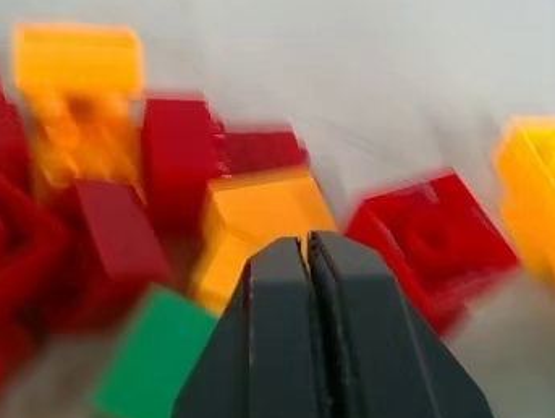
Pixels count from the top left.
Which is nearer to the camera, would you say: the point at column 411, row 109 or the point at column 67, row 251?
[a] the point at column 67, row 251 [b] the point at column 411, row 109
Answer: [a] the point at column 67, row 251
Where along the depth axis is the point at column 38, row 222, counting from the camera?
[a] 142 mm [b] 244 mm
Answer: [a] 142 mm
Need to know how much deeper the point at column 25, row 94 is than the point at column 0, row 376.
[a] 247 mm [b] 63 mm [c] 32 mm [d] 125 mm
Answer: [c] 32 mm
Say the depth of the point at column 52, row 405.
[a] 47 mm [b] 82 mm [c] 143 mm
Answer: [c] 143 mm
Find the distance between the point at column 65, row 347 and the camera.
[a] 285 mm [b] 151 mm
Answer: [b] 151 mm
